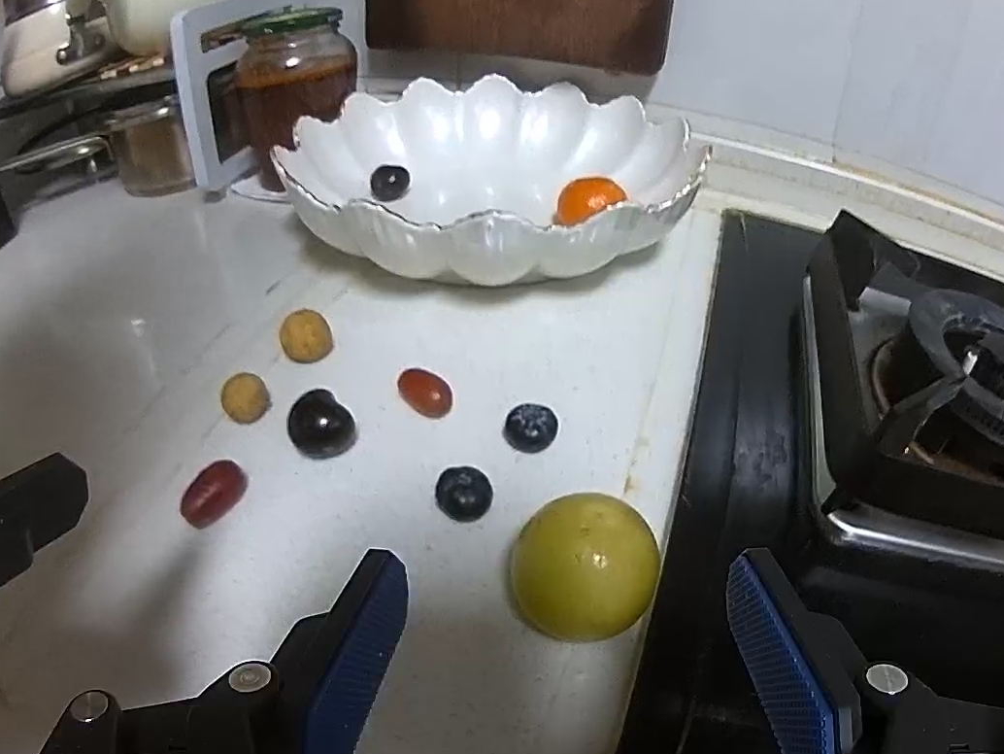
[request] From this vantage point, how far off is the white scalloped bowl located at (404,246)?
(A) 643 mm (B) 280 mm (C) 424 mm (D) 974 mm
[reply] (B) 280 mm
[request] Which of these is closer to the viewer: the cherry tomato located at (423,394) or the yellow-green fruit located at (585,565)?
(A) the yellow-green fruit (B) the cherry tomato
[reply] (A) the yellow-green fruit
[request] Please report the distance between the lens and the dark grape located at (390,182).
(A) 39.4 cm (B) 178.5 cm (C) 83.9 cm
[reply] (A) 39.4 cm
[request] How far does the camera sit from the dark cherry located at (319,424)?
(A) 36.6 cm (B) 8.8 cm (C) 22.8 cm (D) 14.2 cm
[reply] (C) 22.8 cm
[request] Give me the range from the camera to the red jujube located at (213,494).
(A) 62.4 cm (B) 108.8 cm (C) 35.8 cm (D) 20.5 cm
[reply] (D) 20.5 cm
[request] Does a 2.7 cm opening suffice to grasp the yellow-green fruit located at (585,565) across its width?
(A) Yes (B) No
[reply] (B) No
